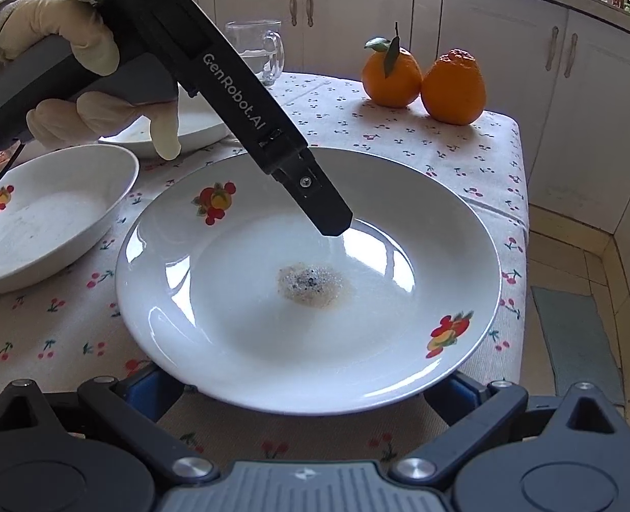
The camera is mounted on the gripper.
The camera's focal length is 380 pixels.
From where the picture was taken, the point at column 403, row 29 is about 101.5 centimetres away.
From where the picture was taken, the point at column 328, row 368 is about 14.4 centimetres away.
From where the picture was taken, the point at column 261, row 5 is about 114.3 centimetres away.
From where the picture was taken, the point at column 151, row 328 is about 12.4 centimetres away.
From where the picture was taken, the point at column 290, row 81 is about 53.5 centimetres away.
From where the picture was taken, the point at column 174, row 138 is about 19.1 centimetres away.
